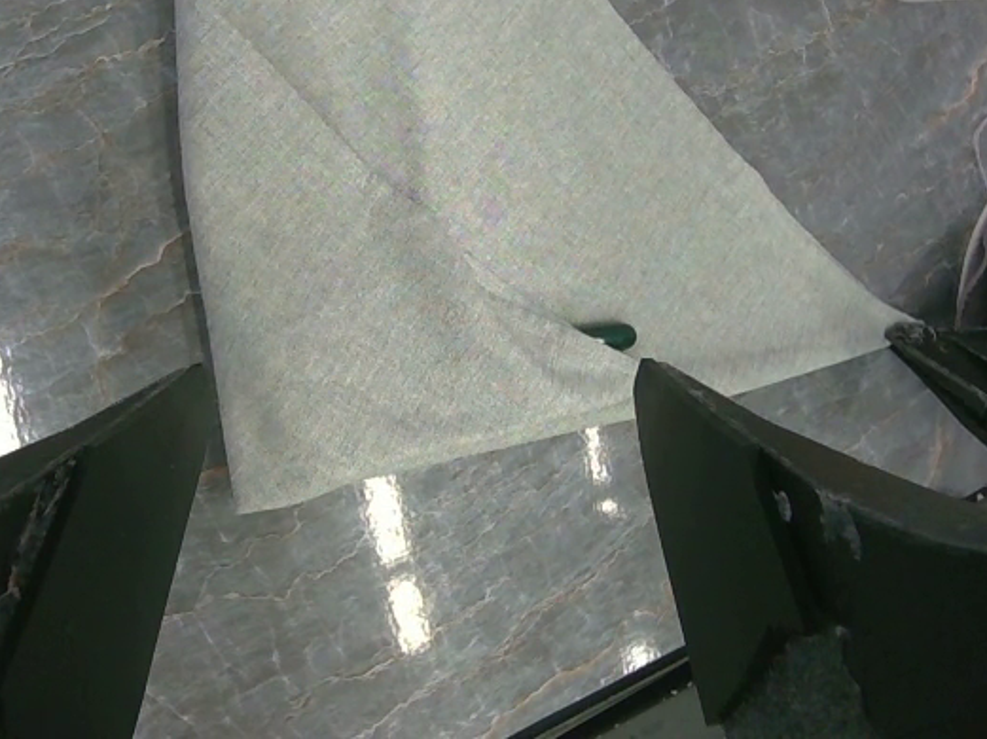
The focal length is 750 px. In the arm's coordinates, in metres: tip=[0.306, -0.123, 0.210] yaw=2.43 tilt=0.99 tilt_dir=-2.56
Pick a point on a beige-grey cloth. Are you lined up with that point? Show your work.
Beige-grey cloth: pixel (446, 169)
Where the gripper would land if it went straight down: (263, 354)
Offset right in the image ≈ 0.092 m
Offset up in the image ≈ 0.090 m
Image right, in the arm's axes = (cos(yaw), sin(yaw)) = (cos(2.43), sin(2.43)) = (-0.757, 0.653)
Image up, in the arm's axes = (-sin(yaw), cos(yaw)) = (-0.653, -0.757)
Move = offset right * image right + offset up * image up = 0.092 * (-0.757, 0.653) + 0.090 * (-0.653, -0.757) = (-0.128, -0.008) m
New position = tip + move = (0.306, -0.123) + (-0.128, -0.008) = (0.178, -0.131) m
Distance to move = sqrt((-0.128)^2 + (-0.008)^2) = 0.128 m
Lined up (within 0.02 m)? 0.128 >= 0.02, so no
